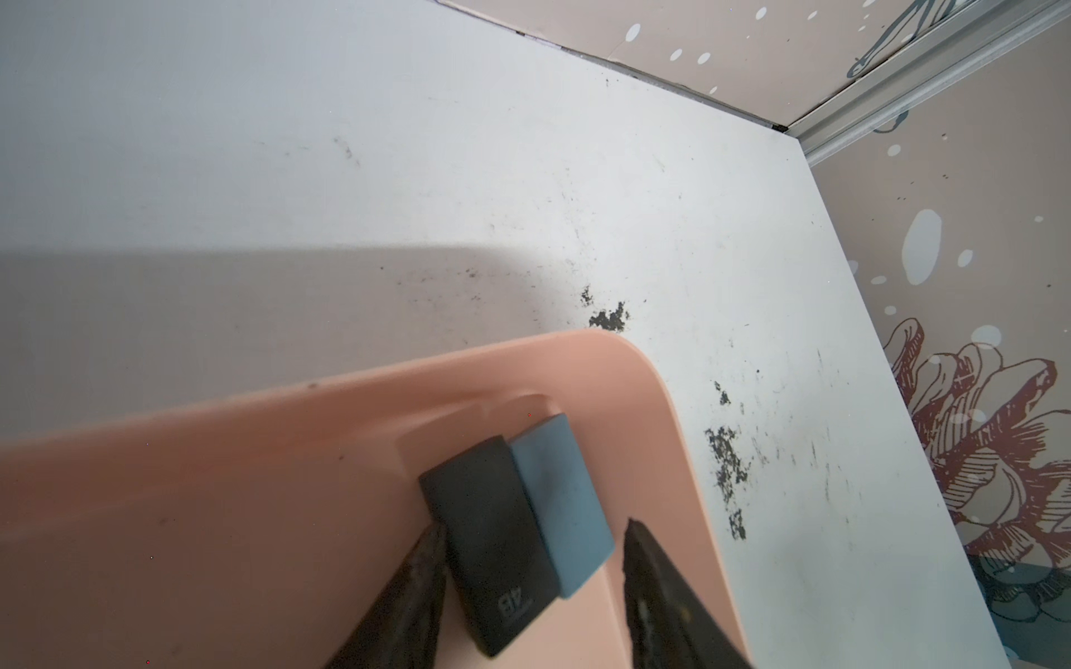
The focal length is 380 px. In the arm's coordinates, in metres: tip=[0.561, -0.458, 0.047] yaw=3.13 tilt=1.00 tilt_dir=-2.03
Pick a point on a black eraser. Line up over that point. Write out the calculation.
Black eraser: pixel (492, 533)
Spot straight below the gripper: (513, 536)
Offset right in the picture ≈ -0.006 m
Offset up in the picture ≈ 0.000 m
Picture right, in the arm's axes = (cos(yaw), sin(yaw)) = (cos(3.13), sin(3.13)) = (-1.000, 0.012)
Picture up, in the arm's axes = (-sin(yaw), cos(yaw)) = (-0.012, -1.000)
Move = offset right · picture right + offset up · picture up = -0.006 · (-1.000, 0.012) + 0.000 · (-0.012, -1.000) = (0.006, 0.000) m
Target = tip + move = (0.561, -0.458) + (0.006, 0.000) = (0.567, -0.458) m
Distance to move = √(0.006² + 0.000²) = 0.006 m
Already lined up (within 0.02 m)? 0.006 < 0.02, so yes
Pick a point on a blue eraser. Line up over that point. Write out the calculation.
Blue eraser: pixel (559, 491)
Spot straight below the gripper: (513, 536)
Offset right in the picture ≈ 0.016 m
Offset up in the picture ≈ 0.010 m
Picture right, in the arm's axes = (cos(yaw), sin(yaw)) = (cos(3.13), sin(3.13)) = (-1.000, 0.012)
Picture up, in the arm's axes = (-sin(yaw), cos(yaw)) = (-0.012, -1.000)
Move = offset right · picture right + offset up · picture up = 0.016 · (-1.000, 0.012) + 0.010 · (-0.012, -1.000) = (-0.016, -0.010) m
Target = tip + move = (0.561, -0.458) + (-0.016, -0.010) = (0.545, -0.468) m
Distance to move = √((-0.016)² + (-0.010)²) = 0.019 m
Already lined up (within 0.02 m)? 0.019 < 0.02, so yes
